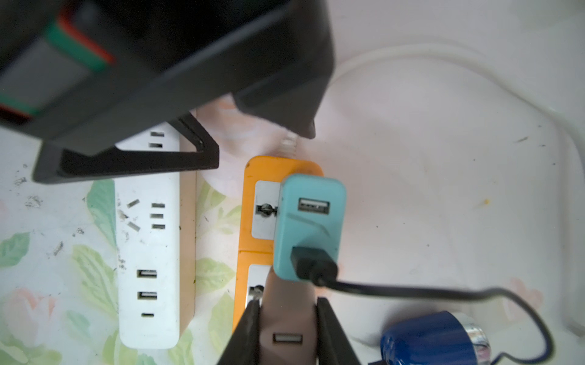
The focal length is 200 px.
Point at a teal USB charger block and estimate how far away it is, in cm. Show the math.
Pixel: (311, 200)
Opposite edges: (276, 224), (341, 233)
Size in pixels = sqrt((341 - 276)^2 + (233 - 224)^2) = 66 px
Physical size: about 3.0 cm
Depth = focal length * physical size / size in pixels = 200 * 3.0 / 66 = 9.1 cm
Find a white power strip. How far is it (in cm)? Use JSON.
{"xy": [155, 244], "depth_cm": 13.1}
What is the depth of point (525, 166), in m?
0.161
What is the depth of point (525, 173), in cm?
16.1
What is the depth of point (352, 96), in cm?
15.2
